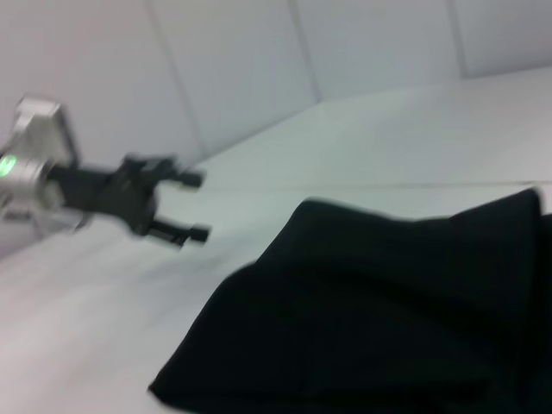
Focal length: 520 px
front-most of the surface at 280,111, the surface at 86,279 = surface at 86,279
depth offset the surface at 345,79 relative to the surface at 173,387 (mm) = 965
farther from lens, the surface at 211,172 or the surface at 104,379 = surface at 211,172
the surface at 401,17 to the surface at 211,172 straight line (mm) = 556
